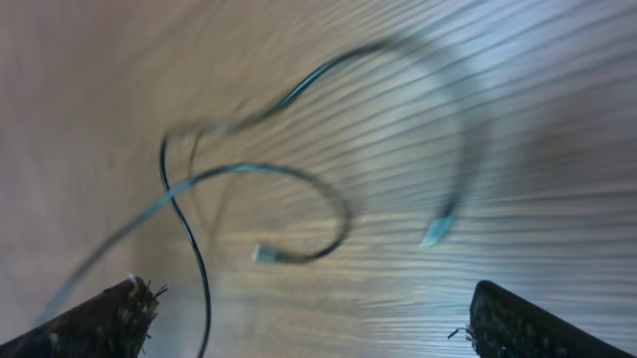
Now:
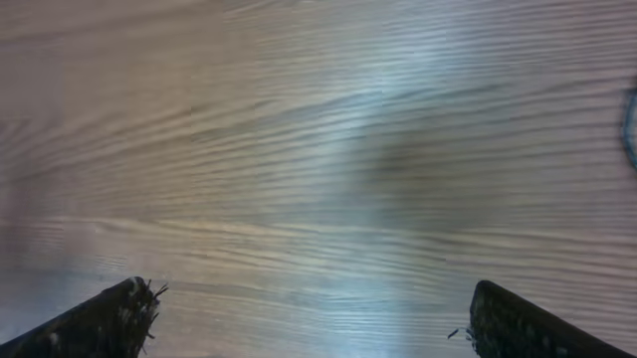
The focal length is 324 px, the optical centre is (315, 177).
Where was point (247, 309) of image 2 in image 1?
[284, 320]
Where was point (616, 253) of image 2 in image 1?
out of view
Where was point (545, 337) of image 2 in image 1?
on the gripper
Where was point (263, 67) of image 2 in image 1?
[237, 64]
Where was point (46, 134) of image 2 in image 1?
[108, 175]
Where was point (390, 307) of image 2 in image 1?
[429, 311]
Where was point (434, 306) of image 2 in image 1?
hidden
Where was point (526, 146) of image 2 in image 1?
[563, 64]
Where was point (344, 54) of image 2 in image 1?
[306, 22]
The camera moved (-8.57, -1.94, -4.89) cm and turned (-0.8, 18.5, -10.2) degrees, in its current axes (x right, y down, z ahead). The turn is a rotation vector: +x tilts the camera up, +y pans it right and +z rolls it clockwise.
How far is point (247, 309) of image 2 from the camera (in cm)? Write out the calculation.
In image 1: (284, 320)
Lens distortion: small
Without the rotation = (284, 320) rotated by (0.8, -18.5, 10.2) degrees = (144, 311)
Disparity in x = 144 - 247 = -103 px
Pixels from centre = 144 - 315 = -171 px
Depth = (focal length * move right - pixels from centre * move ahead) / disparity = (324 * (-8.57) - (-171) * (-4.89)) / (-103) = (-2776.68 - 836.19) / (-103) = -3612.87 / (-103) = 35.1 cm
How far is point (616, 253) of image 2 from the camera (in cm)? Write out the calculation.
In image 1: out of view, so can't triangulate
Depth by eye ~ 25.0 cm
